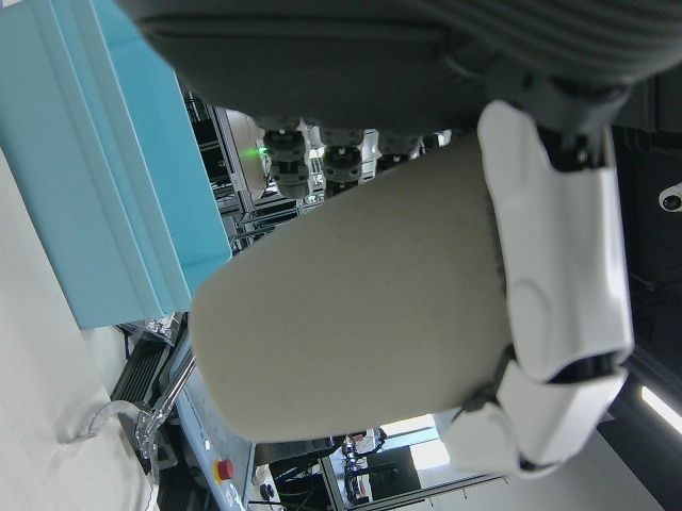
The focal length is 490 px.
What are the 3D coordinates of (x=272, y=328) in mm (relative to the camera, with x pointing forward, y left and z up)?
(116, 17, -18)

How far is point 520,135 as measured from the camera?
0.244ft

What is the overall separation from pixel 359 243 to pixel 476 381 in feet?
0.129

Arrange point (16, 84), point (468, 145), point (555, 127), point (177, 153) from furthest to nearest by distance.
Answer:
point (177, 153) → point (16, 84) → point (468, 145) → point (555, 127)

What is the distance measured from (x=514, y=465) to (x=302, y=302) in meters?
0.055

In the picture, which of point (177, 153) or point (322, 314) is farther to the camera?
point (177, 153)

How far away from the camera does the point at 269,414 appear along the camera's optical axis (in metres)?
0.121

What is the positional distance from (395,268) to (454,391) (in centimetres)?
3.0

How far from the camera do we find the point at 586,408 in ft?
0.272

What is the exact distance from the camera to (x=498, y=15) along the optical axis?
6.0 cm

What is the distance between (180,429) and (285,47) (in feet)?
2.306

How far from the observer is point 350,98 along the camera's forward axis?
0.290ft

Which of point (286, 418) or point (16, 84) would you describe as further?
point (16, 84)

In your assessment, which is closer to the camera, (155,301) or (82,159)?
(82,159)

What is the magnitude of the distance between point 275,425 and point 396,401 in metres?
0.032

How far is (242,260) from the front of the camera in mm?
127

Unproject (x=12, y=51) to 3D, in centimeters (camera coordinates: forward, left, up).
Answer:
(43.0, 29.0, 17.7)

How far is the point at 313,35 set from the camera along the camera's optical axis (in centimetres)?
7.4

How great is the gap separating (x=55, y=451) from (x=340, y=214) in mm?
431

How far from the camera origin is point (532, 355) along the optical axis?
0.082 meters

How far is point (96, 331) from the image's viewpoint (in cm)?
67.0

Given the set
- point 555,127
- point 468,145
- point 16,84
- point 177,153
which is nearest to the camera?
point 555,127

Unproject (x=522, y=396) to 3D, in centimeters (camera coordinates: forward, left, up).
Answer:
(8.9, -3.2, -2.6)
